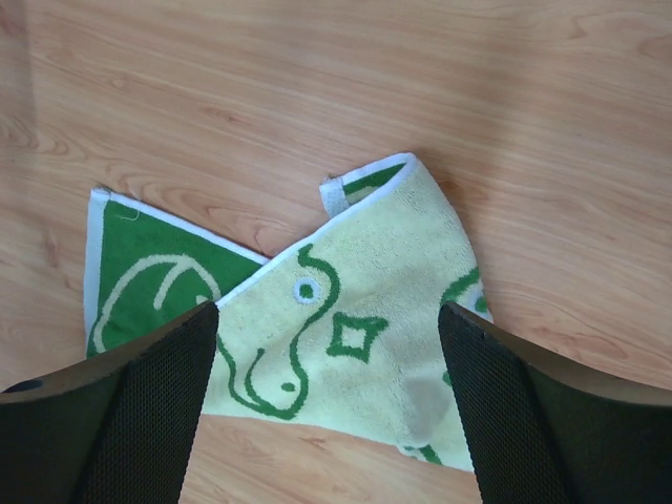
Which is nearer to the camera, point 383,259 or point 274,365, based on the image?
point 383,259

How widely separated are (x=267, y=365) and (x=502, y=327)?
0.554 feet

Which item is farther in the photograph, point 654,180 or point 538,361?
point 654,180

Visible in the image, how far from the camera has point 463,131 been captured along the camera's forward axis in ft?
0.74

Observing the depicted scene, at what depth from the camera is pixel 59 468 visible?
0.06m

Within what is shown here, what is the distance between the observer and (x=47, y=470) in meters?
0.06

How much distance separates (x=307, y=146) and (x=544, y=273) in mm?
163

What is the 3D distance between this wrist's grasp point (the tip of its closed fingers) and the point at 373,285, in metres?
0.12

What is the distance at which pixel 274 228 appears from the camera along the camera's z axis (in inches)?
11.12

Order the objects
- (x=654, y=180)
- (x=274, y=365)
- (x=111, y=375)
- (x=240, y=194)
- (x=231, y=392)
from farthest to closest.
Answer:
(x=231, y=392) → (x=274, y=365) → (x=240, y=194) → (x=654, y=180) → (x=111, y=375)

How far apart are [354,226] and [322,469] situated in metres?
0.23

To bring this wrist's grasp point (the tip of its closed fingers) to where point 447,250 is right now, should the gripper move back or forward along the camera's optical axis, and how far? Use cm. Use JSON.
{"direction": "forward", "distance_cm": 9.0}

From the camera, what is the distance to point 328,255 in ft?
0.88

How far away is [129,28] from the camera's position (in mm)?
259

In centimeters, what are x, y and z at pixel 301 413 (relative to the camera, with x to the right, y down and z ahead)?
(-2.2, 11.8, 29.5)

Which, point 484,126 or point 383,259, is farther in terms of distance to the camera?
point 383,259

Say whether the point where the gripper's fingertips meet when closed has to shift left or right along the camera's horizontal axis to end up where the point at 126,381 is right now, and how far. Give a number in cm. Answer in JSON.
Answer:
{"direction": "left", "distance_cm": 4.0}

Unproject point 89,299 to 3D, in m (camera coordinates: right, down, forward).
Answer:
(-0.215, 0.044, 0.359)

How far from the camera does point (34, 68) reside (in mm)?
290

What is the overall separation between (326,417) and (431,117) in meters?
0.21

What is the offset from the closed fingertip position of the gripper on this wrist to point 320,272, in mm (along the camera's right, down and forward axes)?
(-6, -5, 125)

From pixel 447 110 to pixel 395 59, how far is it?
0.132ft

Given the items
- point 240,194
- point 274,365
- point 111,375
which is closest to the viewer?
point 111,375

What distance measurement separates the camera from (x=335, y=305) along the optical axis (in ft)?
0.90

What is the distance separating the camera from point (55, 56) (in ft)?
0.92

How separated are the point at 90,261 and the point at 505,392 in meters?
0.35

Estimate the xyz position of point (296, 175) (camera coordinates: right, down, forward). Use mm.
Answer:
(-23, -48, 263)
